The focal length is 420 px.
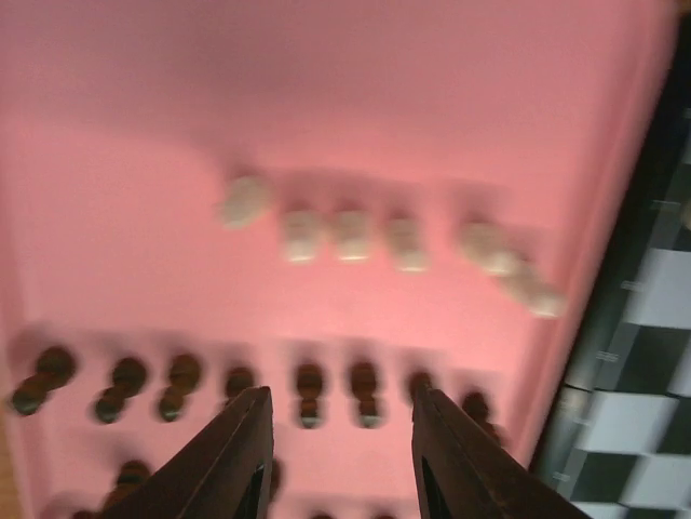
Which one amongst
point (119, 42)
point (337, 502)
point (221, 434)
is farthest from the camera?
point (337, 502)

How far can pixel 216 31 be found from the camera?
0.450 ft

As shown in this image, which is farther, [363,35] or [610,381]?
[610,381]

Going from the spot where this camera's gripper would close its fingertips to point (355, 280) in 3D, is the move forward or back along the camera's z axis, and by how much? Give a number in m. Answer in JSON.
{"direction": "forward", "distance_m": 0.074}

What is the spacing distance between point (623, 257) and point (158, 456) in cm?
21.5

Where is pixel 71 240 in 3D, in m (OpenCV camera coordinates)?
(-0.102, -0.008, 0.158)

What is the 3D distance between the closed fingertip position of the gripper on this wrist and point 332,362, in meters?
0.087

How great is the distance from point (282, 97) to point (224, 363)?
0.359ft

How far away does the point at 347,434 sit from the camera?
0.195 m

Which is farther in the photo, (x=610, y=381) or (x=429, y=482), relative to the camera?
(x=610, y=381)

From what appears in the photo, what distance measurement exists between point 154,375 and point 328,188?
0.109 m

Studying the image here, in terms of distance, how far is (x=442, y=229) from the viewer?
164 millimetres

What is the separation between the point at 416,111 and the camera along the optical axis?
0.149 meters

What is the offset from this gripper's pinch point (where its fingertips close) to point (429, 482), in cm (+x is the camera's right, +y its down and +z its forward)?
(1.6, 0.9, -1.4)

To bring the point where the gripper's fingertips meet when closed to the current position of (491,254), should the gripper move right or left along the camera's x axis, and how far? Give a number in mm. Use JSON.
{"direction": "right", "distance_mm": 52}

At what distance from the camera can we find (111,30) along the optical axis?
0.135m

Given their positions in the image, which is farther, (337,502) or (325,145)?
(337,502)

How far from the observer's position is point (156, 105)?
0.472ft

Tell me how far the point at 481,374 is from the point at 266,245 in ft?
0.360

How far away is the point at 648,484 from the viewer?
0.654 ft

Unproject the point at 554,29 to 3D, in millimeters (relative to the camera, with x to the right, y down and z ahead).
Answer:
(73, -79, 142)

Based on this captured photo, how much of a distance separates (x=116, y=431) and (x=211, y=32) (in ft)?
0.556

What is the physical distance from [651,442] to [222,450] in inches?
8.29

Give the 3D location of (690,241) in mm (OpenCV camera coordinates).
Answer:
(132, -8, 158)

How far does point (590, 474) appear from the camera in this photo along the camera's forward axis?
7.69 inches

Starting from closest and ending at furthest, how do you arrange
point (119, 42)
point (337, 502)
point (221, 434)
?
point (221, 434) → point (119, 42) → point (337, 502)

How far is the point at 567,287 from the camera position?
0.170 meters
